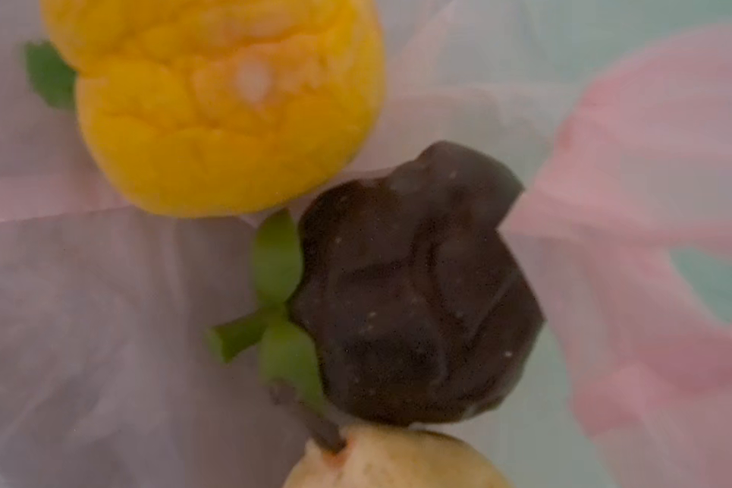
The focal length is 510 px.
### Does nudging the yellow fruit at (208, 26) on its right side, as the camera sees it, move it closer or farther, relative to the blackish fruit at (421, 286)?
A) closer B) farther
B

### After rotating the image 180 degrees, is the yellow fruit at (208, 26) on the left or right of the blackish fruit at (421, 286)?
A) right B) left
A

